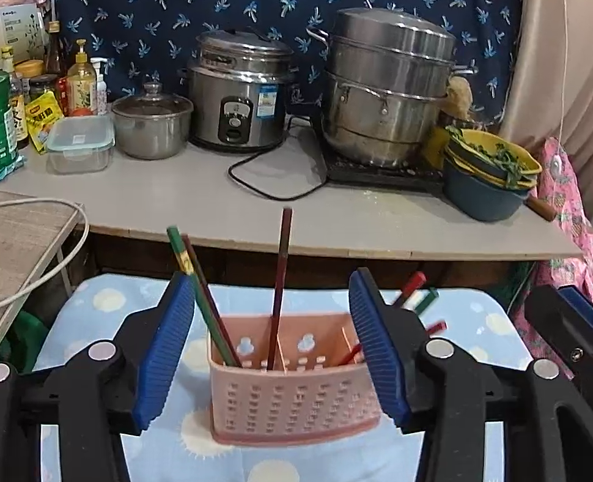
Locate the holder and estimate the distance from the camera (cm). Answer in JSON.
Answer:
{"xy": [293, 383], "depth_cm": 29.0}

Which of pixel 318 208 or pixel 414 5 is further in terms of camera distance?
pixel 414 5

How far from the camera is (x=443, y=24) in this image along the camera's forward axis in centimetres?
92.6

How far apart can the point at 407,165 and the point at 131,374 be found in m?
0.817

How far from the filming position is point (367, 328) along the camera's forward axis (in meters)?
0.109

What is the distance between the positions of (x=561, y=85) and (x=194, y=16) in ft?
3.726

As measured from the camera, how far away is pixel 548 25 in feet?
2.605

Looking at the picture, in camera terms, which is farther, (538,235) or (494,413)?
(538,235)

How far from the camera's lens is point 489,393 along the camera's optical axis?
0.244ft

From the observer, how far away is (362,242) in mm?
637

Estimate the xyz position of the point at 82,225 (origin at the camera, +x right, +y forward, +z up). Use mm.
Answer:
(-350, 549, 15)

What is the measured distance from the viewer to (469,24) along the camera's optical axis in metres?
0.897

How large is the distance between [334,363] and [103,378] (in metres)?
0.329

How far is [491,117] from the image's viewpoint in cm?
97.8

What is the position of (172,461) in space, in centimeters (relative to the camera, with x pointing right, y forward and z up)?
(-11.8, 32.1, -23.0)

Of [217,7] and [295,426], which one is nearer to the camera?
[295,426]

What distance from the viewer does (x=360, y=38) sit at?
650 millimetres

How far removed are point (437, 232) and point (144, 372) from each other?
2.287 ft
